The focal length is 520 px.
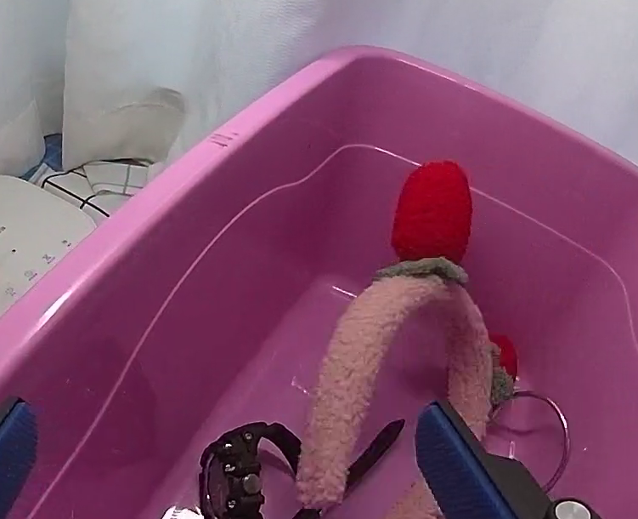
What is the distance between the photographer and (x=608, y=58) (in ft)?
0.903

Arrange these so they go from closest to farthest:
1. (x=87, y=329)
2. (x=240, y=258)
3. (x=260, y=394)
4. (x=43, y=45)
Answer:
(x=87, y=329), (x=240, y=258), (x=260, y=394), (x=43, y=45)

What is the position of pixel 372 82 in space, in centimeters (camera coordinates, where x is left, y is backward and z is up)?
(-3.6, -30.9, 10.9)

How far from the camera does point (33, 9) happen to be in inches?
13.59

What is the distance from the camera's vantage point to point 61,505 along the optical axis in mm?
155

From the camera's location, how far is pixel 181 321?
0.207 m

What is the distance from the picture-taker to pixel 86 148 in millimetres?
427

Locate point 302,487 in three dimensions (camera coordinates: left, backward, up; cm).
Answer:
(0.5, -22.0, -10.3)

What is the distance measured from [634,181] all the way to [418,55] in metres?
0.163

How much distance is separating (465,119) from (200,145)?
0.623 ft

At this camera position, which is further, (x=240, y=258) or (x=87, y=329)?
(x=240, y=258)

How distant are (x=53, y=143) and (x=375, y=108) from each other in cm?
31.1

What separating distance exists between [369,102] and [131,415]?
23.2 cm

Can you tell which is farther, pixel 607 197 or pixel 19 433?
pixel 607 197

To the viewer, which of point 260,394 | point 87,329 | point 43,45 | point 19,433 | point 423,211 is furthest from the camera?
point 43,45

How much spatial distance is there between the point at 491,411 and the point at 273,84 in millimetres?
254

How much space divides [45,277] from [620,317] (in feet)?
1.042

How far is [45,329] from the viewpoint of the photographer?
4.74 inches

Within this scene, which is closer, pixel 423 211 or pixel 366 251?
pixel 423 211

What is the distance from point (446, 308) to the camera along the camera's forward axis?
0.282 meters

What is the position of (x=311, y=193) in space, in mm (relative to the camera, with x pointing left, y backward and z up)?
(4, -313, 40)

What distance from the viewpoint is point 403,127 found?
327mm

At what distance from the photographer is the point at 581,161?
0.970 feet
